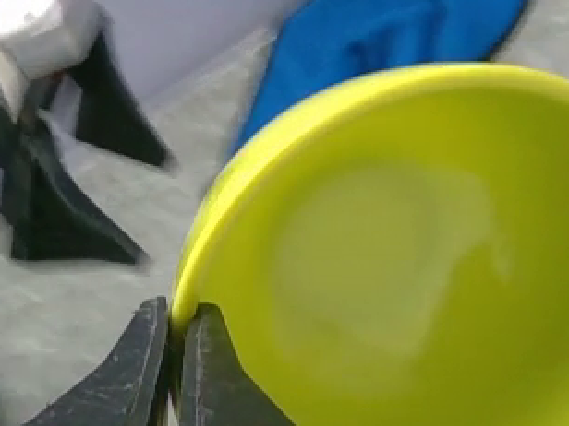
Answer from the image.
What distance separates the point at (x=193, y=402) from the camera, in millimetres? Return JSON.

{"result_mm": 91}

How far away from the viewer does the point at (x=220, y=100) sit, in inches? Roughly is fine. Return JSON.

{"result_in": 31}

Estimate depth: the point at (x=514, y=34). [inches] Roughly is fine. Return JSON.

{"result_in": 27}

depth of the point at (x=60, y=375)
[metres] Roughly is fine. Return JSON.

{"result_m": 0.68}

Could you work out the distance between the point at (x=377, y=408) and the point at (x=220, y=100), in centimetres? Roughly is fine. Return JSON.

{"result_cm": 64}

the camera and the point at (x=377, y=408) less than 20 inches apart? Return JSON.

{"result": true}

